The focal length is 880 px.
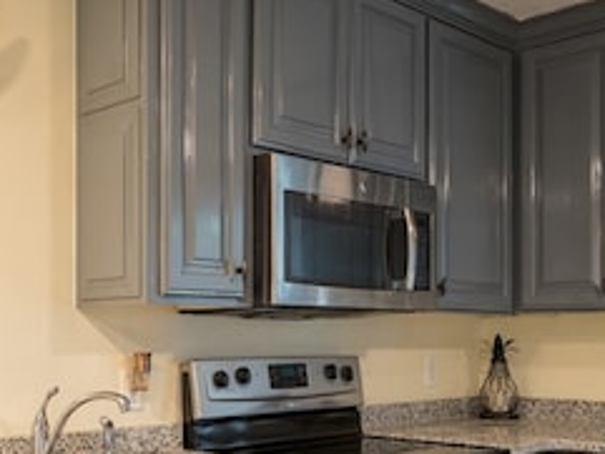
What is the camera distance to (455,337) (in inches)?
141

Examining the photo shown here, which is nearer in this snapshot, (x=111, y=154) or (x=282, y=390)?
(x=111, y=154)

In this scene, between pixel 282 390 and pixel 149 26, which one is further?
pixel 282 390

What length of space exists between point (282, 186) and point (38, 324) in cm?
73

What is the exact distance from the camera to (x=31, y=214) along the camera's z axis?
2.22 meters

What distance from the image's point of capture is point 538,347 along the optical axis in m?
3.60

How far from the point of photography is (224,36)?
2.32 metres

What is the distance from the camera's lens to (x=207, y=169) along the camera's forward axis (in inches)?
87.4

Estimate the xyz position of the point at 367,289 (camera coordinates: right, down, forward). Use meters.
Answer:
(0.19, 0.19, 2.59)

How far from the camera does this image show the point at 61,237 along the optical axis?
7.47ft

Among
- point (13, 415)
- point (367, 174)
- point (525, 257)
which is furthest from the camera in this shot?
point (525, 257)

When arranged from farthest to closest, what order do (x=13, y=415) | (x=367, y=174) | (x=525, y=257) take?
1. (x=525, y=257)
2. (x=367, y=174)
3. (x=13, y=415)

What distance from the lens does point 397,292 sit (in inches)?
106

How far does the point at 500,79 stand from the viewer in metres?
3.36

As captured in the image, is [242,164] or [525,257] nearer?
[242,164]

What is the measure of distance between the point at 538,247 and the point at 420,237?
2.33 feet

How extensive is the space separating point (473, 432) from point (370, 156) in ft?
3.42

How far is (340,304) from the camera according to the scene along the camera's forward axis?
249 cm

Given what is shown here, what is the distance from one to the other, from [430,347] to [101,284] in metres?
1.63

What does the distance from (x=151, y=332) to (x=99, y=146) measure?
1.81 ft

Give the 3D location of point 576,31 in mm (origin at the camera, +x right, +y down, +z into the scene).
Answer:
(955, -677, 3311)

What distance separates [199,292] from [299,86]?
678 mm

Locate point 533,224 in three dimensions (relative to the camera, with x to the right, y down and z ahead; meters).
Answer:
(0.84, 0.00, 3.34)
